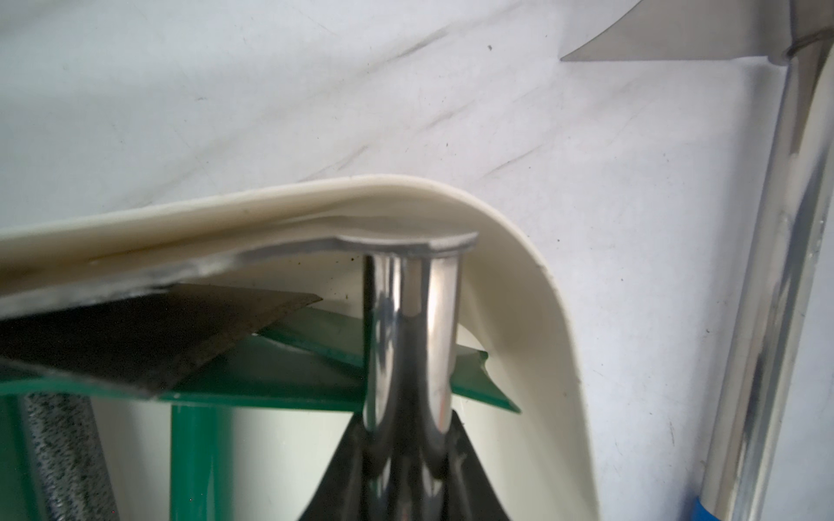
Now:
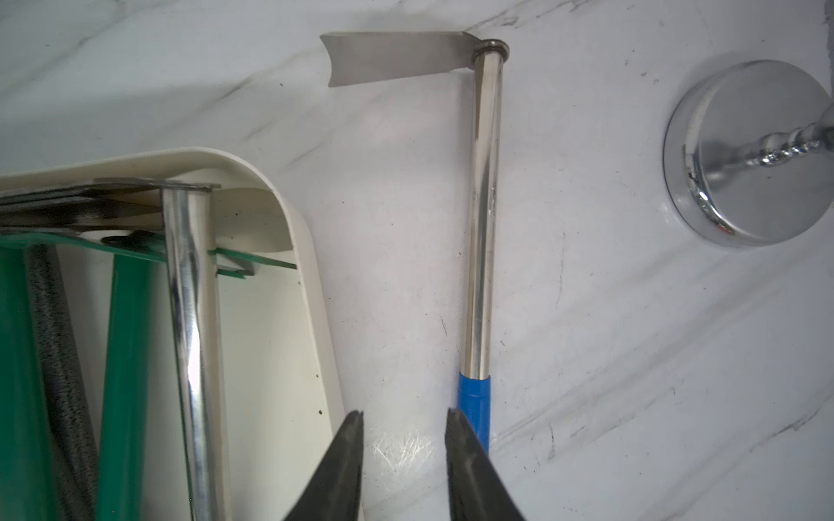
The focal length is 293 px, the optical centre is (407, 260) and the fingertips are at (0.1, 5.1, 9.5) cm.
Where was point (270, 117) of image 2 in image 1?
[468, 97]
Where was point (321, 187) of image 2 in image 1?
[530, 215]
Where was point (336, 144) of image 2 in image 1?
[559, 151]
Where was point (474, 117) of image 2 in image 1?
[789, 124]
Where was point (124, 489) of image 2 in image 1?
out of view
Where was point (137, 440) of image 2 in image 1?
out of view
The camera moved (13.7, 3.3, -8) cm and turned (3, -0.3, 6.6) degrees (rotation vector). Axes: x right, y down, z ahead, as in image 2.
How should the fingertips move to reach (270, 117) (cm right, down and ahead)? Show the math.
In image 1: (468, 97)
Lens distortion: small
Corrected for the turn = (468, 97) rotated by (-3, 0.3, -6.6) degrees = (450, 111)
Disparity in x = 450 - 270 = 180 px
Pixels from centre = 450 - 407 = 43 px
Depth = (focal length * move right - pixels from centre * move ahead) / disparity = (293 * 13.7 - 43 * (-8)) / 180 = (4014.1 - (-344)) / 180 = 4358.1 / 180 = 24.2 cm
Right of the camera: about -11.3 cm
Down from the camera: about -11.0 cm
From the fingertips = (right, down, depth) - fingertips = (-11.3, -11.0, 24.2) - (0.1, 5.1, 9.5) = (-11.4, -16.1, 14.7) cm
Between the fingers? no
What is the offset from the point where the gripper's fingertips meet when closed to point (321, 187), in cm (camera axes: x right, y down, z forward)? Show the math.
In image 1: (530, 215)
Lens distortion: small
Corrected for the turn = (530, 215) rotated by (-3, 0.3, -6.6) degrees = (526, 217)
Disparity in x = 526 - 321 = 205 px
Pixels from centre = 526 - 407 = 119 px
Depth = (focal length * move right - pixels from centre * move ahead) / disparity = (293 * 13.7 - 119 * (-8)) / 205 = (4014.1 - (-952)) / 205 = 4966.1 / 205 = 24.2 cm
Right of the camera: about -7.1 cm
Down from the camera: about -5.6 cm
From the fingertips = (right, down, depth) - fingertips = (-7.1, -5.6, 24.2) - (0.1, 5.1, 9.5) = (-7.2, -10.7, 14.7) cm
Between the fingers? no
